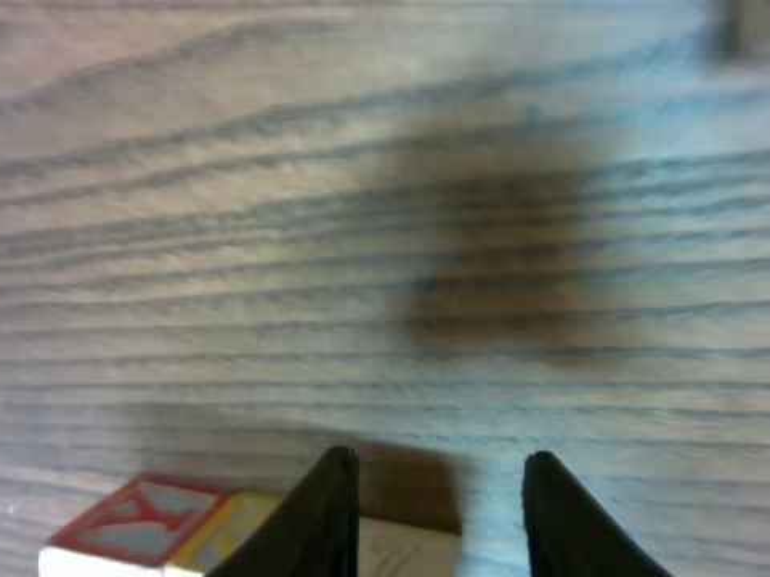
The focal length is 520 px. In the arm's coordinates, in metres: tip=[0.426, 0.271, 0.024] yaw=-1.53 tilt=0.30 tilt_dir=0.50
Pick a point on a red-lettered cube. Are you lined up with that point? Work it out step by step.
Red-lettered cube: at (121, 539)
Going straight down, the gripper lands at: (474, 413)
Offset right in the image ~ -0.078 m
Offset up in the image ~ -0.027 m
Image right, in the arm's axes = (cos(yaw), sin(yaw)) = (cos(-1.53), sin(-1.53)) = (0.041, -0.999)
Image up, in the arm's axes = (-sin(yaw), cos(yaw)) = (0.999, 0.041)
Move = offset right * image right + offset up * image up = -0.078 * (0.041, -0.999) + (-0.027) * (0.999, 0.041) = (-0.030, 0.077) m
Goal = tip + move = (0.426, 0.271) + (-0.030, 0.077) = (0.396, 0.348) m
Length of the move = sqrt((-0.030)**2 + 0.077**2) = 0.083 m
Lined up (within 0.02 m)? 0.083 >= 0.02, so no
